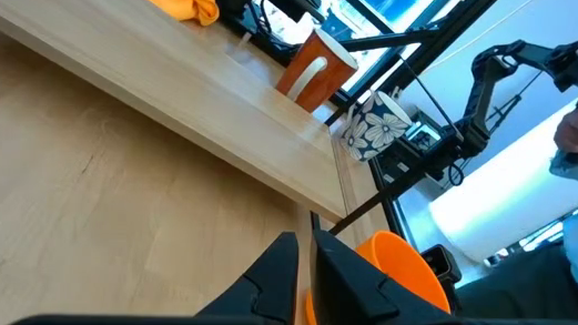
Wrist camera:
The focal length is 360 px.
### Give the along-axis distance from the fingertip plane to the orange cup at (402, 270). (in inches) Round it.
Around 7 inches forward.

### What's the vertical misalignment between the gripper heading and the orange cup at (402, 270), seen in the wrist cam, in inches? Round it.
Estimate: 5 inches down.

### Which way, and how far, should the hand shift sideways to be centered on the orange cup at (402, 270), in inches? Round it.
Roughly 4 inches right for the orange cup at (402, 270).

